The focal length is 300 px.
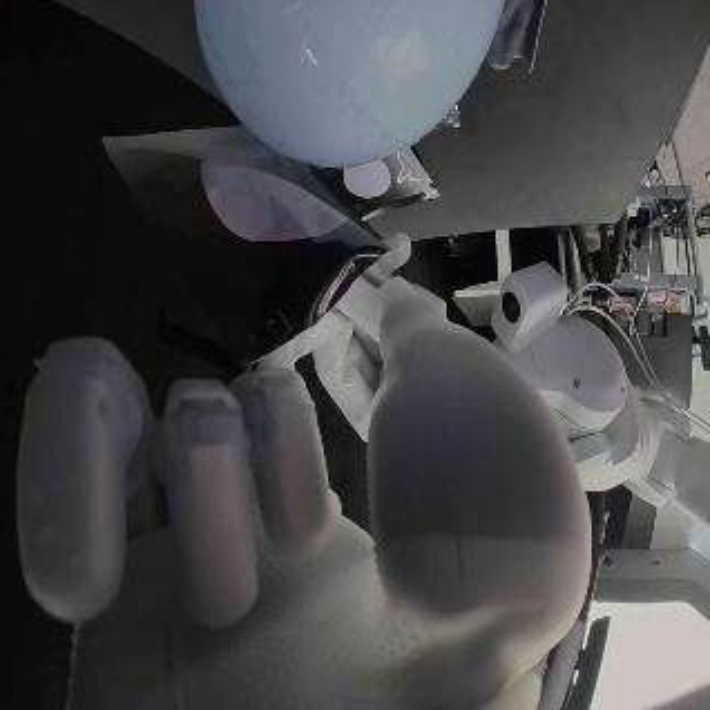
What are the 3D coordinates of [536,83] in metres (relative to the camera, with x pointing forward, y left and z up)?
(0.273, -0.227, 0.260)

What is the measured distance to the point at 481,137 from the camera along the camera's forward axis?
15.22 inches

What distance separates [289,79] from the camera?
10.2cm

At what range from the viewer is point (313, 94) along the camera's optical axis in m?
0.109

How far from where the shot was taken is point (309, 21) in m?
0.080

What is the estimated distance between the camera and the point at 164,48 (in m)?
0.251

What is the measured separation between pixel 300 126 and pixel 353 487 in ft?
4.545

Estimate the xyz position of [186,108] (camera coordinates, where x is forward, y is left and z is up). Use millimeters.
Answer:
(318, 226, 275)

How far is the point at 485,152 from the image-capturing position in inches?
16.50

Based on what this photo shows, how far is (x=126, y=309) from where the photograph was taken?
48.1 cm

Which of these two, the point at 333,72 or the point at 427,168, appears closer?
the point at 333,72

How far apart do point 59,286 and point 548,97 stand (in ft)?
2.609

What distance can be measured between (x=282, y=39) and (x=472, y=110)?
35.8 cm

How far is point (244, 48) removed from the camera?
0.298ft

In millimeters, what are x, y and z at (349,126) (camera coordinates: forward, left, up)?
(124, 1, 85)

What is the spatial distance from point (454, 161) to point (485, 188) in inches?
3.95

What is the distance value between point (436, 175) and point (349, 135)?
42.4cm

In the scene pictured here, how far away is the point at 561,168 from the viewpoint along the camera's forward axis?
412 millimetres

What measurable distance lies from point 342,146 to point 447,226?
595 millimetres
